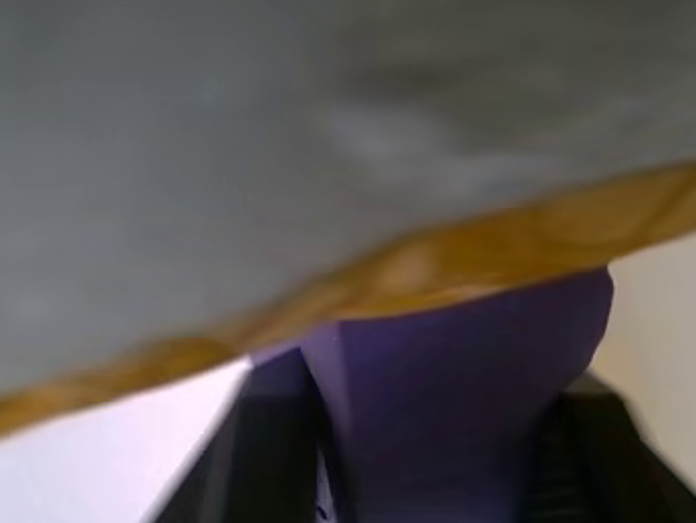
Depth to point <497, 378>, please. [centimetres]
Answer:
7.2 cm
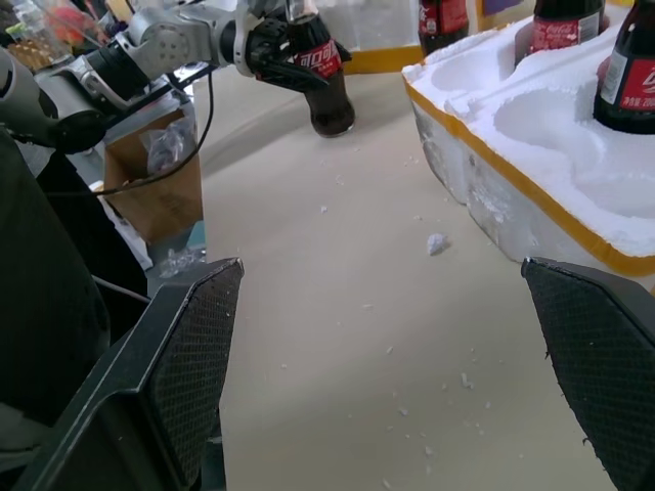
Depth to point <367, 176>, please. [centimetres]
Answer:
41.7 cm
